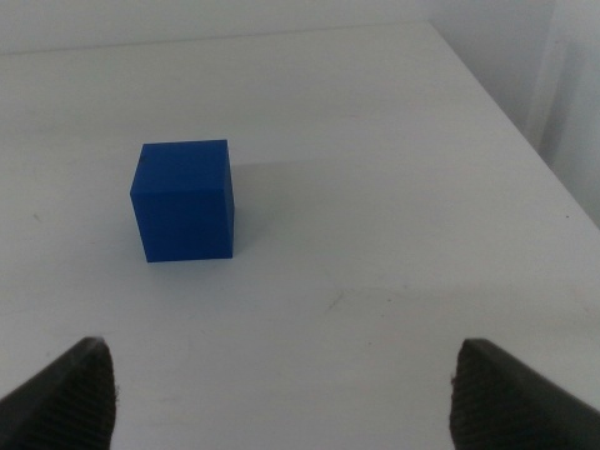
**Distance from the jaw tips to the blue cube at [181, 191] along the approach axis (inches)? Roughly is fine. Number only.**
7

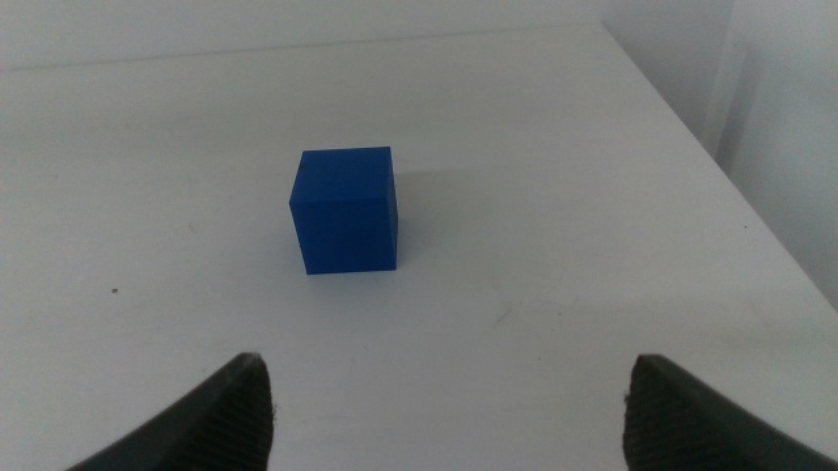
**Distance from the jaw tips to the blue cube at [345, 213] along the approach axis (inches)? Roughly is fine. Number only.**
7

